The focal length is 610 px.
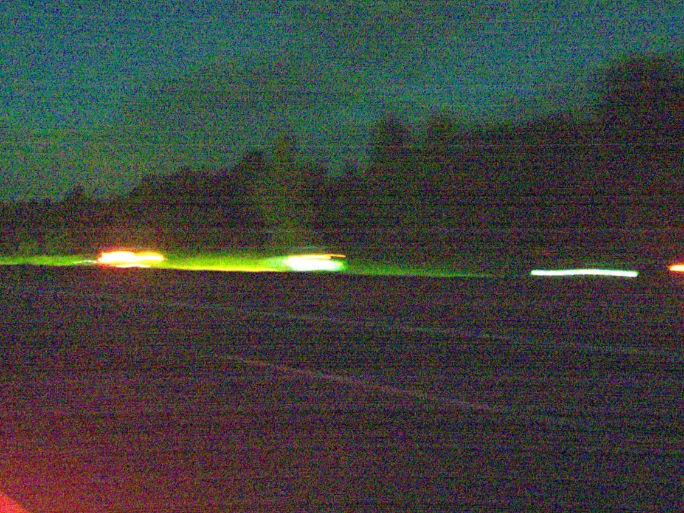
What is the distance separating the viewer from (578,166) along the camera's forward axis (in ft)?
104

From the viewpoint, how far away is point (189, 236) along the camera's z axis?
71.7 metres

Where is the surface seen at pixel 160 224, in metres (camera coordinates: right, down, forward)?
(-23.58, -4.09, 80.72)

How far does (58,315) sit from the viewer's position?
14.6 metres

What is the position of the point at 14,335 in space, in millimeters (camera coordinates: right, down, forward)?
(-5930, 1385, 11454)

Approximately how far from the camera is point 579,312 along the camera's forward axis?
32.1ft

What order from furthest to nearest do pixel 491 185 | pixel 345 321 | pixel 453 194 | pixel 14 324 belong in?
pixel 453 194 > pixel 491 185 > pixel 14 324 > pixel 345 321

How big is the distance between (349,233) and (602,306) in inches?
1752

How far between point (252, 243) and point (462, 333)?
56352mm

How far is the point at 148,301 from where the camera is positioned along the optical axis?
1831cm

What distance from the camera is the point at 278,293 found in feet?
49.9

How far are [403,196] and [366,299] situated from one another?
1107 inches

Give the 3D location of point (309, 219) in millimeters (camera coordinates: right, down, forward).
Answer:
(-2799, -3190, 53238)

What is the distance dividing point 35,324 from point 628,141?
1043 inches

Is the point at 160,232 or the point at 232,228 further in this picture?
the point at 160,232

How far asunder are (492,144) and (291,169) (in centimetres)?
1912

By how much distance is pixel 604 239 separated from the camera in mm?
33459

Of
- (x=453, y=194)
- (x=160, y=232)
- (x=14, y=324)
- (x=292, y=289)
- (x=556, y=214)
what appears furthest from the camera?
(x=160, y=232)

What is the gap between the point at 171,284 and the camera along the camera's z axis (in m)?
18.7

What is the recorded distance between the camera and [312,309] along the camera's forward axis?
14078 millimetres

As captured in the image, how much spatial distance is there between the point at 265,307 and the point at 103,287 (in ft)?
30.1

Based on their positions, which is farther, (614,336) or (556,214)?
(556,214)

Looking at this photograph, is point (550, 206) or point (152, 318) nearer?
point (152, 318)
